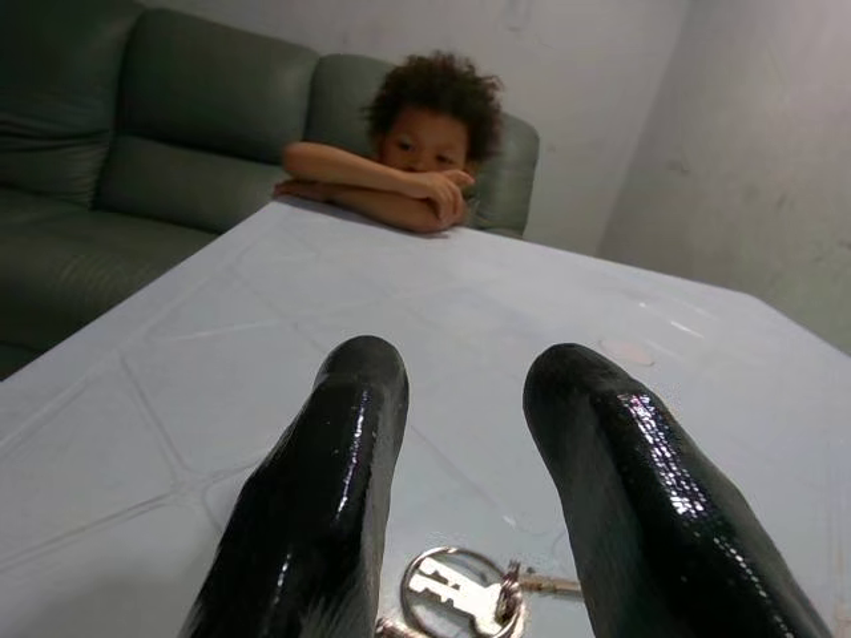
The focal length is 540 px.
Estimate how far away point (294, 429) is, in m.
0.071
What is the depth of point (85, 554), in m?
0.178
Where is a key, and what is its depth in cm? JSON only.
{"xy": [476, 601], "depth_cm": 19.6}
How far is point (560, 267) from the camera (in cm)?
78.4
